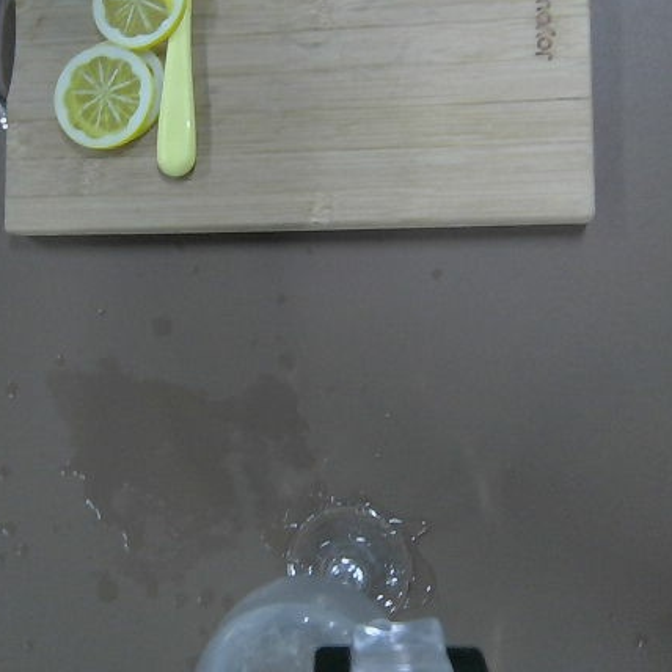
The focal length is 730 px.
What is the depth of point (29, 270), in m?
0.436
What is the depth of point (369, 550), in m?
0.398
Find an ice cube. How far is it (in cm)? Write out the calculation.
Location: (399, 647)
Opposite edges: (352, 645), (445, 645)
Apparent span = 445 - 352 = 93 px
True span ≈ 2.0 cm
Distance from the camera = focal length × true span / apparent span = 730 × 2.0 / 93 = 15.7 cm
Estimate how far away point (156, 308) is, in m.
0.423
